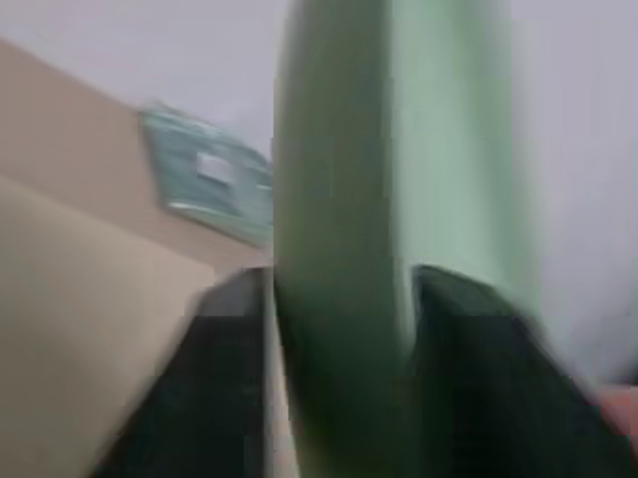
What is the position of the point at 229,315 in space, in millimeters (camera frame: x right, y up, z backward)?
(-10, -8, -78)

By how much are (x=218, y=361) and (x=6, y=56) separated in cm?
53.2

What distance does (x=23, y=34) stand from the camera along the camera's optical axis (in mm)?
551

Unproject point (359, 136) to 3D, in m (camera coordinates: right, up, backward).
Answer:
(0.005, 0.012, -0.084)

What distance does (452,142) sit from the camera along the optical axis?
0.20 meters

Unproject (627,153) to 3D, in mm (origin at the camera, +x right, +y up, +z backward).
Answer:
(347, 97, -846)

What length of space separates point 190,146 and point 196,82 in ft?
0.21

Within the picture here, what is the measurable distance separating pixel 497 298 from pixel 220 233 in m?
0.48

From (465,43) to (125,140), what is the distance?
0.42 meters

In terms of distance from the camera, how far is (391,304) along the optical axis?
0.08m

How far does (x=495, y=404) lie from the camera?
70mm

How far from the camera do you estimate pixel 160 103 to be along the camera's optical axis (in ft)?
2.06

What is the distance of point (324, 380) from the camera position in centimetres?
8.9

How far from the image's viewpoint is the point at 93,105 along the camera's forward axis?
1.889 ft

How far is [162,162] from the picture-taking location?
0.56 meters

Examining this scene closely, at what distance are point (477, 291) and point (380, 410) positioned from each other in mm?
17

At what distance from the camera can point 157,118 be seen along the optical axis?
0.61 meters
